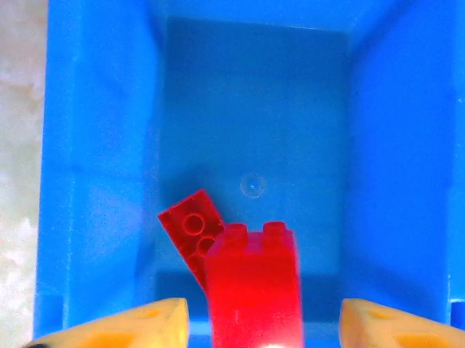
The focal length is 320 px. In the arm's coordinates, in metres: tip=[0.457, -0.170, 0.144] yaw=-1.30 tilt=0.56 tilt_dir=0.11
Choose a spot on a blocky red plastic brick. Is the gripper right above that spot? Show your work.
Blocky red plastic brick: at (256, 301)
Going straight down, the gripper lands at: (256, 276)
Gap right in the image ≈ 0.000 m
Gap up in the image ≈ -0.009 m
Image right, in the arm's axes = (cos(yaw), sin(yaw)) = (cos(-1.30), sin(-1.30)) = (0.267, -0.964)
Image up, in the arm's axes = (-sin(yaw), cos(yaw)) = (0.964, 0.267)
Move = gap right × image right + gap up × image up = 0.000 × (0.267, -0.964) + (-0.009) × (0.964, 0.267) = (-0.009, -0.002) m
Target = tip + move = (0.457, -0.170) + (-0.009, -0.002) = (0.448, -0.172) m
Length of the move = √((-0.009)² + (-0.002)²) = 0.009 m
Lined up (within 0.02 m)? 0.009 < 0.02, so yes
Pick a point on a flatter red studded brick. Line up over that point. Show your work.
Flatter red studded brick: at (191, 228)
Going straight down, the gripper lands at: (256, 276)
Gap right in the image ≈ -0.033 m
Gap up in the image ≈ 0.012 m
Image right, in the arm's axes = (cos(yaw), sin(yaw)) = (cos(-1.30), sin(-1.30)) = (0.267, -0.964)
Image up, in the arm's axes = (-sin(yaw), cos(yaw)) = (0.964, 0.267)
Move = gap right × image right + gap up × image up = -0.033 × (0.267, -0.964) + 0.012 × (0.964, 0.267) = (0.003, 0.035) m
Target = tip + move = (0.457, -0.170) + (0.003, 0.035) = (0.460, -0.135) m
Length of the move = √(0.003² + 0.035²) = 0.035 m
Lined up to begin with (within 0.02 m)? 0.035 ≥ 0.02, so no
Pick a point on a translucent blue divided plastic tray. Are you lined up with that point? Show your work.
Translucent blue divided plastic tray: at (389, 162)
Going straight down, the gripper lands at: (256, 276)
Gap right in the image ≈ 0.070 m
Gap up in the image ≈ 0.049 m
Image right, in the arm's axes = (cos(yaw), sin(yaw)) = (cos(-1.30), sin(-1.30)) = (0.267, -0.964)
Image up, in the arm's axes = (-sin(yaw), cos(yaw)) = (0.964, 0.267)
Move = gap right × image right + gap up × image up = 0.070 × (0.267, -0.964) + 0.049 × (0.964, 0.267) = (0.066, -0.054) m
Target = tip + move = (0.457, -0.170) + (0.066, -0.054) = (0.523, -0.224) m
Length of the move = √(0.066² + (-0.054)²) = 0.085 m
Lined up (within 0.02 m)? 0.085 ≥ 0.02, so no
